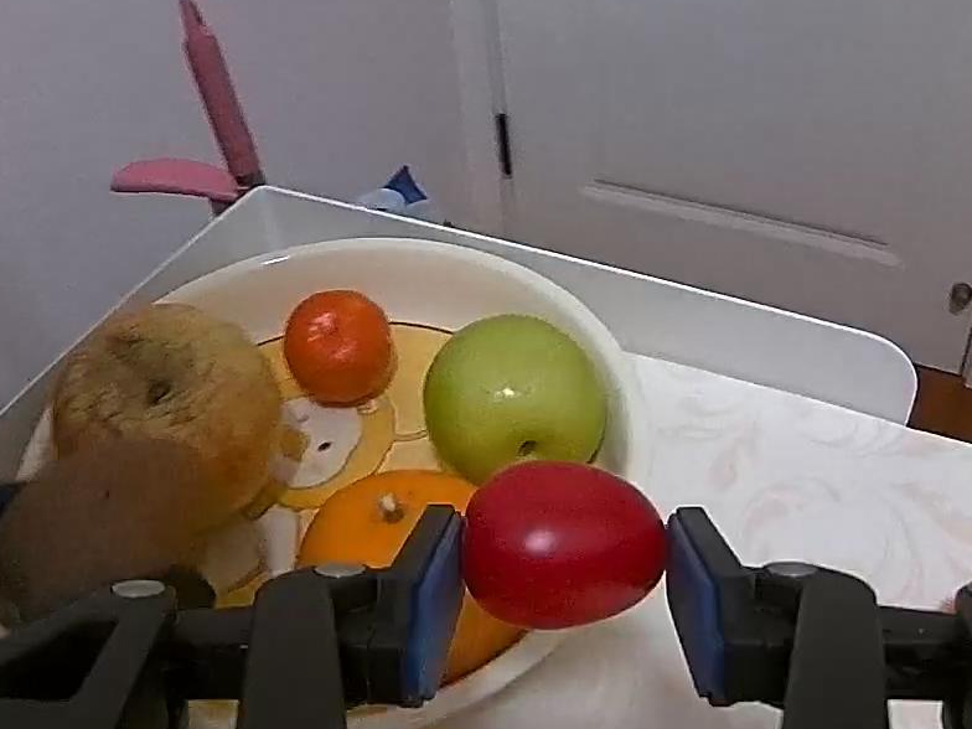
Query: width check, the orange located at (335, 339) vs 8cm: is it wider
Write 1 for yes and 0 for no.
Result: 0
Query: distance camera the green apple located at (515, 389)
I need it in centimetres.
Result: Somewhere near 26.1cm.
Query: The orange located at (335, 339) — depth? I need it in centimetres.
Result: The depth is 30.5cm.
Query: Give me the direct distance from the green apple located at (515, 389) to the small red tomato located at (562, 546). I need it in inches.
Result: approx 5.3in
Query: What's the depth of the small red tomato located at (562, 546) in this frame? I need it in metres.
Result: About 0.128m from the camera.
